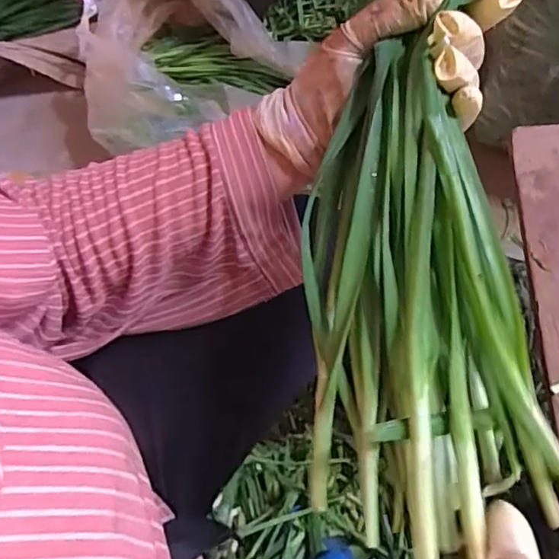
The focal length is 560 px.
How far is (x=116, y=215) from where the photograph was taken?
337 millimetres

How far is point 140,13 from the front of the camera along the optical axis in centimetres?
102.6

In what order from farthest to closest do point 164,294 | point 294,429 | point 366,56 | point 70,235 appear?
point 294,429 → point 164,294 → point 70,235 → point 366,56

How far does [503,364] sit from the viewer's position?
25.0cm

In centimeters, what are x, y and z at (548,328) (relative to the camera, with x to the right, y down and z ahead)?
(22.5, 4.1, 45.5)

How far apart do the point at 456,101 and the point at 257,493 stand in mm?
539

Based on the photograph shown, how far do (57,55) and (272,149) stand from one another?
3.255 ft

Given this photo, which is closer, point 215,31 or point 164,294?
point 164,294

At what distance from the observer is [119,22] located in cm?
102.0

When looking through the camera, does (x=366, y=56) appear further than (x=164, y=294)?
No

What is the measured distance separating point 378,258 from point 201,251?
0.127 metres

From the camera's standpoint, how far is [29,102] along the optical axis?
1.185 meters

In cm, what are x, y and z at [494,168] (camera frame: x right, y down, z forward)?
(36.7, -18.8, 90.1)

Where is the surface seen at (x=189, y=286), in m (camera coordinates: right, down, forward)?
(-0.057, 0.002, 0.383)

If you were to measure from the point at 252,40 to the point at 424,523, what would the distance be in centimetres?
94.6

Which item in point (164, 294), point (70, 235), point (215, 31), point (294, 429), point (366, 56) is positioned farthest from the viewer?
point (215, 31)

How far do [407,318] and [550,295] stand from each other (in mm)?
266

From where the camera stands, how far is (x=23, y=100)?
118.2cm

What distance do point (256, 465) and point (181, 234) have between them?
16.94 inches

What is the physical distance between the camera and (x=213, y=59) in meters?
1.066

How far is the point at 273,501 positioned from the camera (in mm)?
671

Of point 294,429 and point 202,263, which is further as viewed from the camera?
point 294,429

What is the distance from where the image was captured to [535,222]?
19.43 inches
